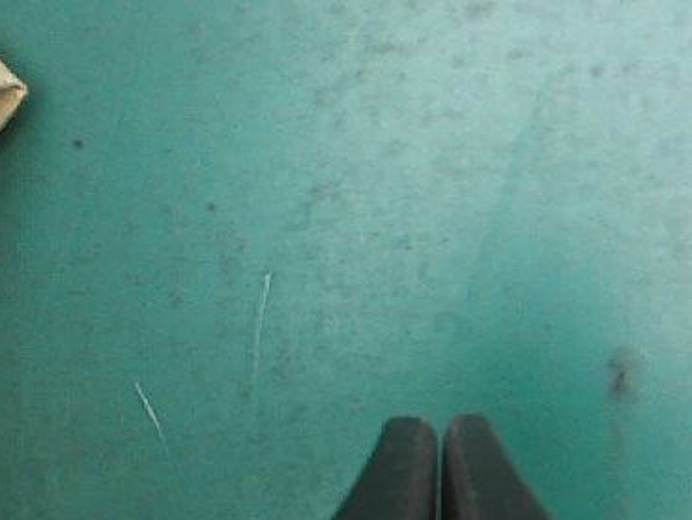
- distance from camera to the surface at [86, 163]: 199 mm
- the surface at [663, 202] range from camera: 174 mm
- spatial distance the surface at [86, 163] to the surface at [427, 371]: 83 mm
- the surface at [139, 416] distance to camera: 196 mm
